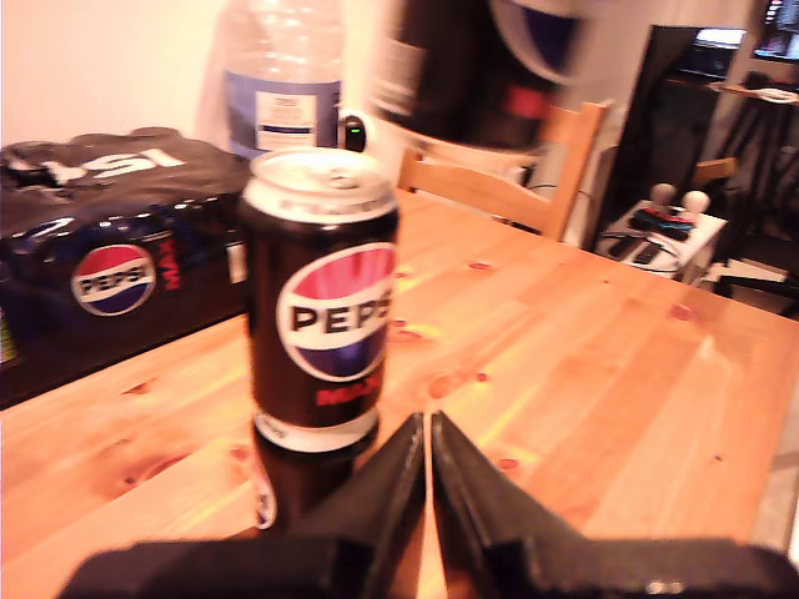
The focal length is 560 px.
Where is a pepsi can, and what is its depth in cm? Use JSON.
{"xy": [317, 211], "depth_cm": 20.2}
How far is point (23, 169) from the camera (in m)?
0.513
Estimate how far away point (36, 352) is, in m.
0.414
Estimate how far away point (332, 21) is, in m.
0.715
